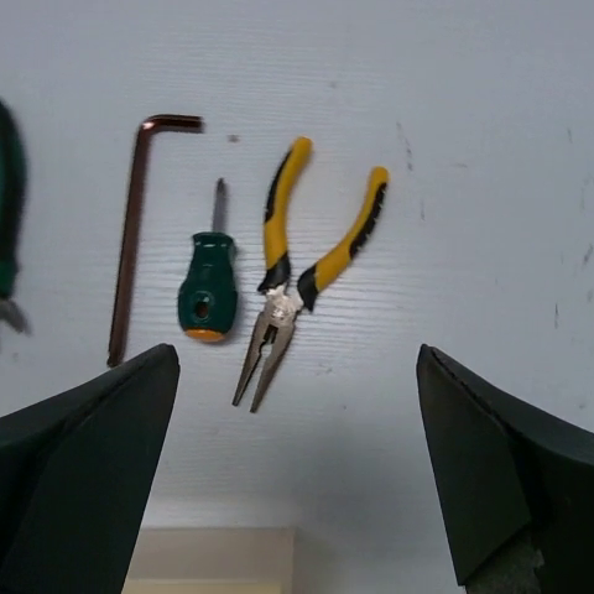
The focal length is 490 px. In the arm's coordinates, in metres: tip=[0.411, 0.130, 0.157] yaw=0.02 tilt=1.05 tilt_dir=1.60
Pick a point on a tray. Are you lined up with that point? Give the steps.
Tray: at (218, 557)
Where the gripper would land if it went straight down: (308, 370)
Error right in the picture: about -0.050 m
Error up in the picture: about -0.106 m
Picture right, in the arm's axes = (cos(yaw), sin(yaw)) = (cos(0.02), sin(0.02)) = (1.000, 0.020)
Picture up, in the arm's axes = (-sin(yaw), cos(yaw)) = (-0.020, 1.000)
Move = error right * picture right + error up * picture up = -0.050 * (1.000, 0.020) + (-0.106) * (-0.020, 1.000) = (-0.048, -0.107) m
Target = tip + move = (0.411, 0.130) + (-0.048, -0.107) = (0.363, 0.023) m
Distance to move = sqrt((-0.048)^2 + (-0.107)^2) = 0.117 m
Lined up (within 0.02 m)? 0.117 >= 0.02, so no
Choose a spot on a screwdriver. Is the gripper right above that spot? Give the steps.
Screwdriver: at (208, 291)
Where the gripper would land if it went straight down: (308, 370)
Error right in the picture: about -0.054 m
Error up in the picture: about 0.041 m
Picture right, in the arm's axes = (cos(yaw), sin(yaw)) = (cos(0.02), sin(0.02)) = (1.000, 0.020)
Picture up, in the arm's axes = (-sin(yaw), cos(yaw)) = (-0.020, 1.000)
Move = error right * picture right + error up * picture up = -0.054 * (1.000, 0.020) + 0.041 * (-0.020, 1.000) = (-0.055, 0.040) m
Target = tip + move = (0.411, 0.130) + (-0.055, 0.040) = (0.356, 0.170) m
Distance to move = sqrt((-0.055)^2 + 0.040^2) = 0.068 m
Lined up (within 0.02 m)? 0.068 >= 0.02, so no
